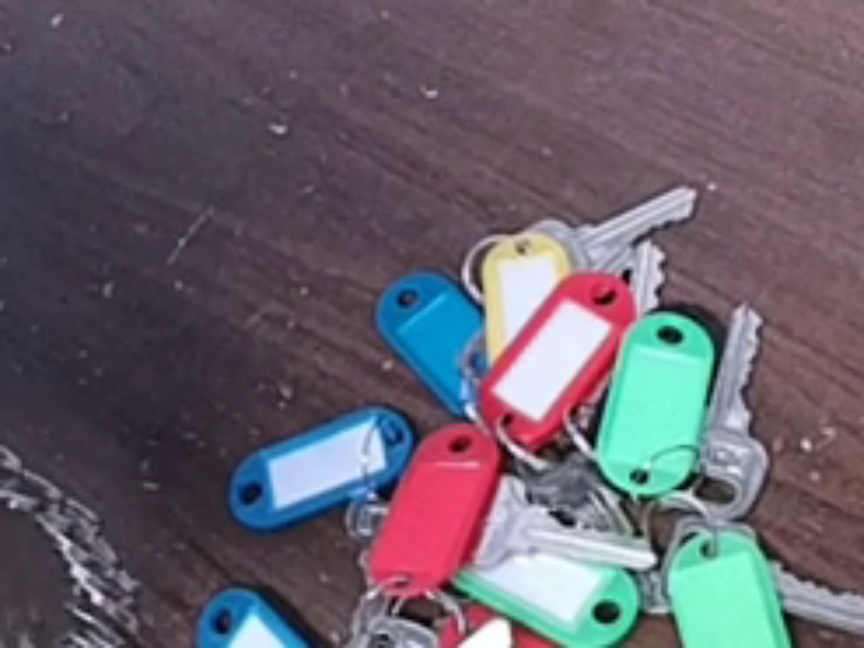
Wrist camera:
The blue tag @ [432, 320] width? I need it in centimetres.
I'd put it at 2.2 cm.

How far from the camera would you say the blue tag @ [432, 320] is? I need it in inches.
11.8 in, roughly.

